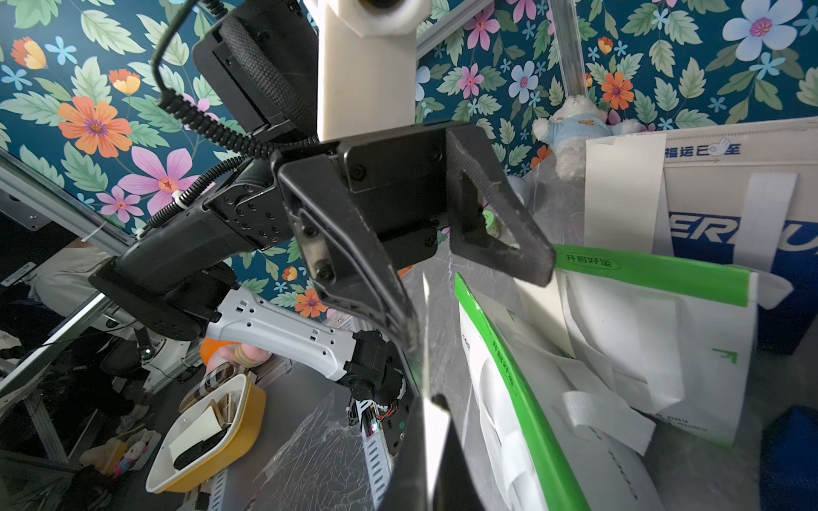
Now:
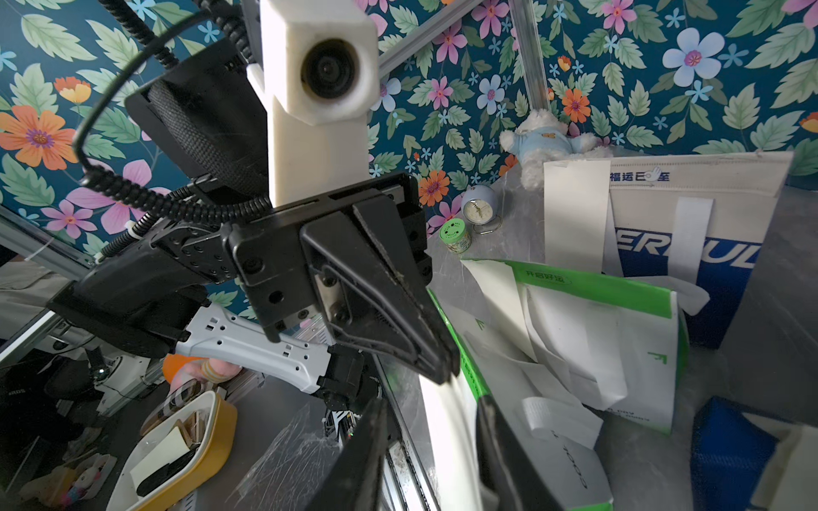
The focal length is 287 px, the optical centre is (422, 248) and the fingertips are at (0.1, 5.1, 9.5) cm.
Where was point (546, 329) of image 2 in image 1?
[587, 321]
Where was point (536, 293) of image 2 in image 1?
[577, 280]
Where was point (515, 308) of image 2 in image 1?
[552, 298]
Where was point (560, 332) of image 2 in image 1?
[604, 325]
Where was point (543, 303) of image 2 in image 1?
[585, 291]
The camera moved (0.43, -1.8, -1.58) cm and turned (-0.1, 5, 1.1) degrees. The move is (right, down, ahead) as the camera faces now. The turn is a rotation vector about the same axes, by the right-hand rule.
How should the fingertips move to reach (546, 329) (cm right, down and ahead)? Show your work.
In image 1: (587, 321)
Lens distortion: small, but non-square pixels can throw off triangulation
Depth by eye ≈ 30.7 cm
Right of the camera ≈ 13.3 cm
Down from the camera ≈ 8.1 cm
Offset = (right, down, depth) − fingertips = (13.3, 8.1, 30.7) − (0.1, 5.1, 9.5) = (13.2, 3.0, 21.2) cm
Between the fingers? no
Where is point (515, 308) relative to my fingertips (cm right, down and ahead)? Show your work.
In image 1: (552, 298)
Lens distortion: small
With the camera's turn undone = (552, 298) rotated by (0.1, -5, -1.1) degrees = (524, 294)
Disparity in y = 294 − 308 = -14 px
Pixels from centre = 294 − 248 = 46 px
Depth = (focal length × move down − pixels from centre × move ahead) ÷ disparity = (287 × (-1.8) − 46 × (-1.58)) ÷ (-14) = (-516.6 − (-72.68)) ÷ (-14) = -443.92 ÷ (-14) = 31.7 cm
Right of the camera ≈ 10.3 cm
Down from the camera ≈ 6.2 cm
Offset = (right, down, depth) − fingertips = (10.3, 6.2, 31.7) − (0.1, 5.1, 9.5) = (10.2, 1.1, 22.2) cm
Between the fingers? no
